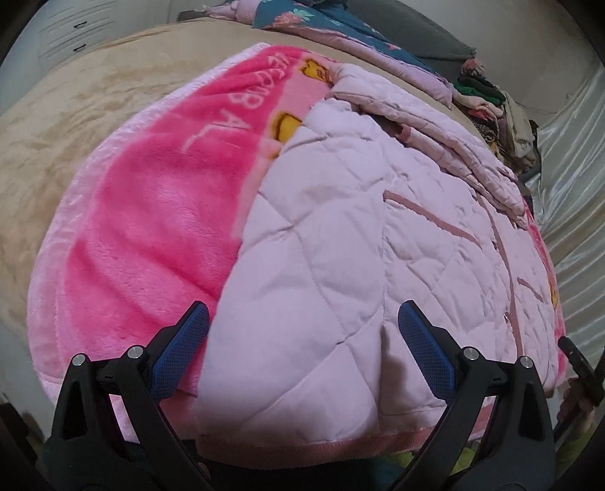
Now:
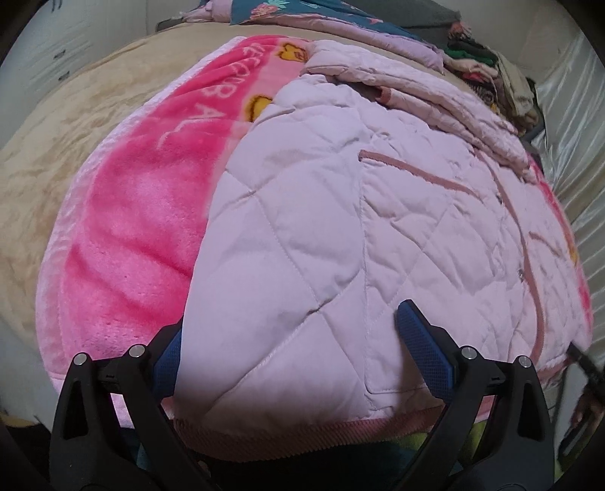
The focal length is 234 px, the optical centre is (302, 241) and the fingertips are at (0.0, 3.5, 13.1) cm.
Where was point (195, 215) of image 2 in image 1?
[223, 234]
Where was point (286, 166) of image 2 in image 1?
[321, 203]
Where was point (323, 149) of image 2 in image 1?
[354, 187]
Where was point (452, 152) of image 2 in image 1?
[459, 197]
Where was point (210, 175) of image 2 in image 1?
[239, 192]
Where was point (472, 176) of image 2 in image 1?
[474, 222]
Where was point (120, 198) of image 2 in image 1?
[137, 199]
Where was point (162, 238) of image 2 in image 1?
[183, 252]
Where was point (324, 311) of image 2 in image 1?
[349, 343]
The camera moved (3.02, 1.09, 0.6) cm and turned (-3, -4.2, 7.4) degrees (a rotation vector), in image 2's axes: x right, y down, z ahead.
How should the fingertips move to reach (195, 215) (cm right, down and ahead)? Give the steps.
In image 1: (223, 234)
Lens distortion: too large to triangulate
Estimated depth ~ 15.0 cm
Right of the camera ~ -7.4 cm
Down from the camera ~ -1.8 cm
From the fingertips = (right, down, depth) - fingertips = (-7.4, -1.8, 15.0) - (0.0, 3.5, 13.1) = (-7.4, -5.3, 1.9) cm
If I closed now, would that point be between the fingertips? no
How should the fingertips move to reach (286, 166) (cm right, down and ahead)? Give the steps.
In image 1: (321, 203)
Lens distortion: small
Corrected for the turn = (321, 203) rotated by (3, 4.2, -7.4) degrees = (333, 187)
Disparity in x = 333 - 286 = 47 px
Pixels from centre = 333 - 302 = 31 px
Depth = (focal length * move right - pixels from centre * move ahead) / disparity = (234 * 3.02 - 31 * 0.6) / 47 = (706.68 - 18.6) / 47 = 688.08 / 47 = 14.6 cm
Right of the camera = (x - centre x) * depth / focal length = (286 - 302) * 14.6 / 234 = -1.0 cm
Down from the camera = (y - centre y) * depth / focal length = (166 - 241) * 14.6 / 234 = -4.7 cm
From the fingertips = (right, down, depth) - fingertips = (-1.0, -4.7, 14.6) - (0.0, 3.5, 13.1) = (-1.0, -8.2, 1.5) cm
If I closed now, would that point be between the fingertips? no
